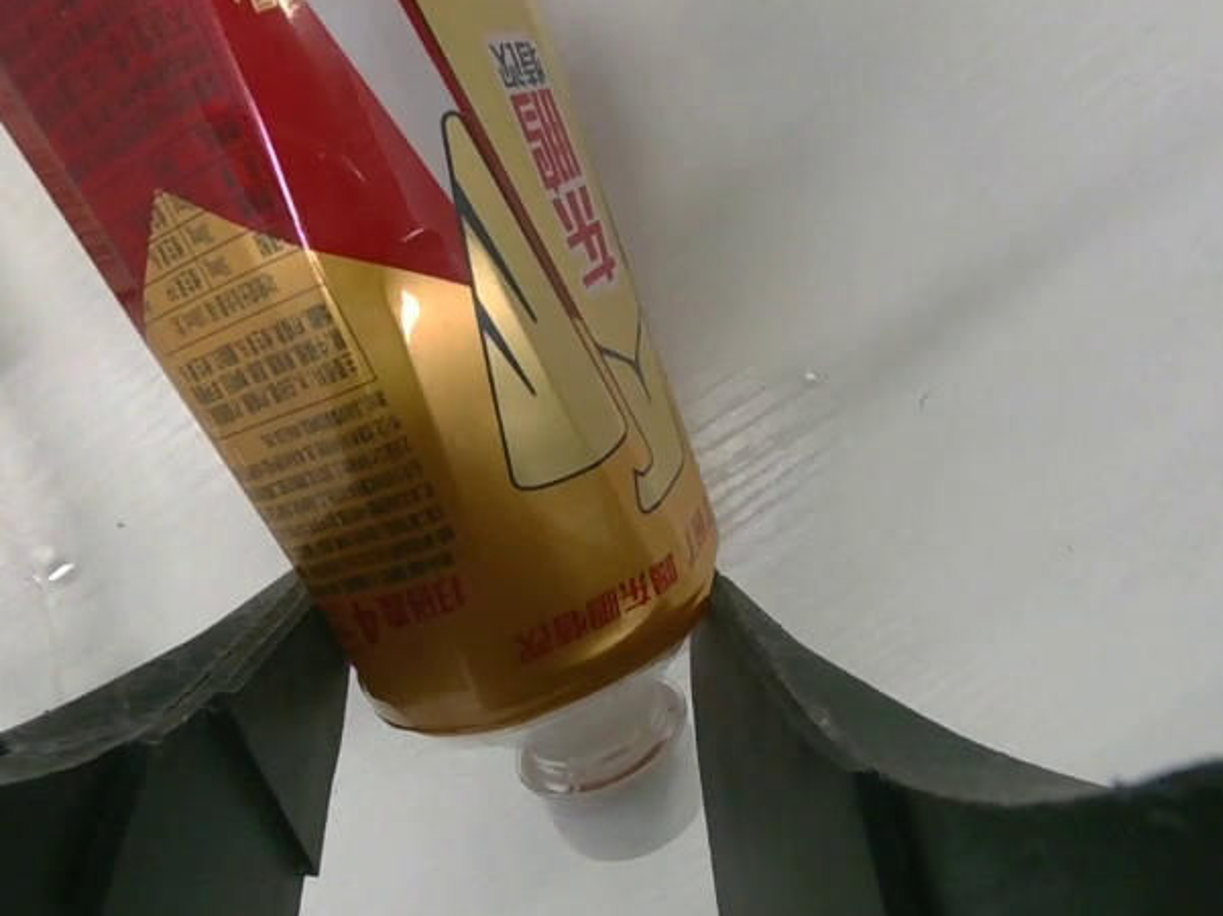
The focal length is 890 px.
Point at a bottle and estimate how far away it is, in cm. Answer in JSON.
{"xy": [306, 153], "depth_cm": 9.3}
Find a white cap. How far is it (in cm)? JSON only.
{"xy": [611, 756], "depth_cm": 12.8}
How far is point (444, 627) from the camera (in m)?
0.109
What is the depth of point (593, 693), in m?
0.112
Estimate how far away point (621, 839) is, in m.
0.134
